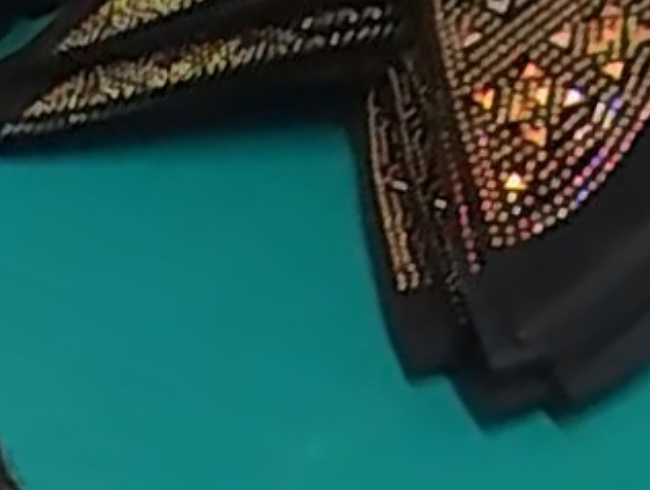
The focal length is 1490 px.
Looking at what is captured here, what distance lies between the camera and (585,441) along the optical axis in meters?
0.309

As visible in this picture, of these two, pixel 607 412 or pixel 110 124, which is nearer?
pixel 607 412

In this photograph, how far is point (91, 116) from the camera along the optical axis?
42.4cm

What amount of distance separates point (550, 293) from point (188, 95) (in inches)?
5.57

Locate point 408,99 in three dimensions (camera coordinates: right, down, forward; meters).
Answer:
(0.022, -0.038, 0.395)

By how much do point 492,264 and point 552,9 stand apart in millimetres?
81

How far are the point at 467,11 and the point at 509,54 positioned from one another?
18mm

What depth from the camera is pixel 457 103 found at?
1.178 ft

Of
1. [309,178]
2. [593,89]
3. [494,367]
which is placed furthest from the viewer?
[309,178]

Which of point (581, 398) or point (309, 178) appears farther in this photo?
point (309, 178)

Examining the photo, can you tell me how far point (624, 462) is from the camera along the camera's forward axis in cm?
31.0

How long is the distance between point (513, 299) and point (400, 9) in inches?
4.30

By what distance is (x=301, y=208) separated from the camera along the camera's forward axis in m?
0.393

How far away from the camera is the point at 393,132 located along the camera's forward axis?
391 mm

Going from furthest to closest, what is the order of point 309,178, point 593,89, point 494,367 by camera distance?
point 309,178 > point 593,89 > point 494,367

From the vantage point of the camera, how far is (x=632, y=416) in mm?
311

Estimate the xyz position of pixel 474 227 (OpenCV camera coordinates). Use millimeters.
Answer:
(34, -4, 337)

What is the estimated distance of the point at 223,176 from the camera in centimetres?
41.1

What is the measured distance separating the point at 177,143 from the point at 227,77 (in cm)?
2.5

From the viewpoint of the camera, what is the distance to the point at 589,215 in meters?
0.332

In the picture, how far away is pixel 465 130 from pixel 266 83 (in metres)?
0.083

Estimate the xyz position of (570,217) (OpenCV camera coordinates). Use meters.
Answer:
(0.054, -0.006, 0.330)

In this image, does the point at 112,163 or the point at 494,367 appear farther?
the point at 112,163
